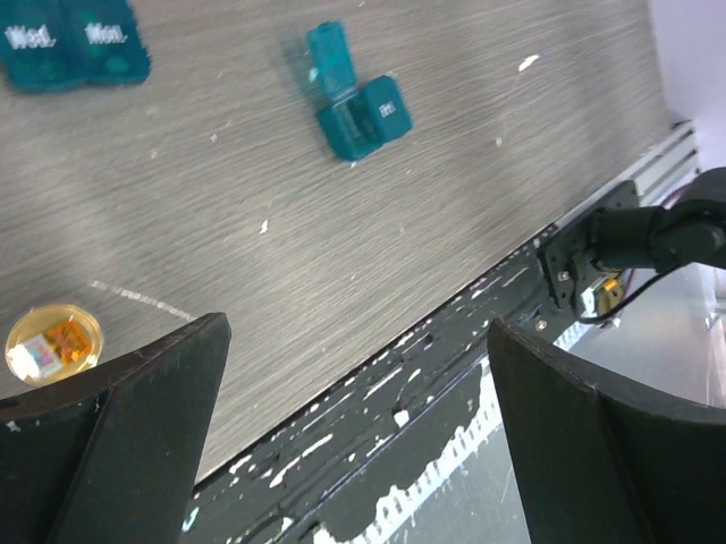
Is the small amber vial further left than the gripper is?
yep
How far does the hand need to go straight ahead to be even with the small amber vial?
0.020 m
